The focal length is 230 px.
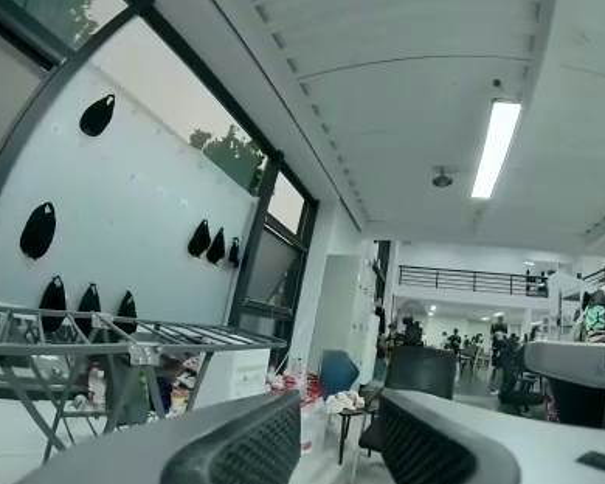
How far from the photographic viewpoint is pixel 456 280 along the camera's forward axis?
4198 mm

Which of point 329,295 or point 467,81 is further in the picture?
point 329,295

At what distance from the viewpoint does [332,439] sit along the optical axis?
1.507 meters

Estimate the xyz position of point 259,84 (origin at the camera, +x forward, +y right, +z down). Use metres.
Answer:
(1.668, -0.348, -1.200)

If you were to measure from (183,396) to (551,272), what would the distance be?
6.539 metres

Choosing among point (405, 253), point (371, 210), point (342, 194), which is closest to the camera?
point (342, 194)

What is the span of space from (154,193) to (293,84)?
138.5cm

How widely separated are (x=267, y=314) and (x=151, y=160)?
1.625 m

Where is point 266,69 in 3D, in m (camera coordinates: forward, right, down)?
(1.589, -0.299, -1.283)

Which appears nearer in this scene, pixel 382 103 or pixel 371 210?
pixel 382 103

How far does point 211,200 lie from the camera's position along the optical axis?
175.7 cm

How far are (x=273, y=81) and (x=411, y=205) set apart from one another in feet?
7.962

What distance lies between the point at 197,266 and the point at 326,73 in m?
1.786

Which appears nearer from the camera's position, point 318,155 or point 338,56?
point 338,56

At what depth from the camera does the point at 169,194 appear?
146.1 centimetres

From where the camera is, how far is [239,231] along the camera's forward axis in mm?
2020

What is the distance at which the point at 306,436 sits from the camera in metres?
1.302

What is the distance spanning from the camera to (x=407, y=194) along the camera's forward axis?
2953mm

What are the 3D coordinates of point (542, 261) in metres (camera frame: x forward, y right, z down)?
(3.526, 5.122, 0.251)

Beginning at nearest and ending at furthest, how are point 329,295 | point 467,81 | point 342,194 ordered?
point 467,81, point 329,295, point 342,194

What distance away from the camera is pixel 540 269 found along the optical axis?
3485mm

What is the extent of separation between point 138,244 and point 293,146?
161.1cm

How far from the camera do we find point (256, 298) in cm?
225.5
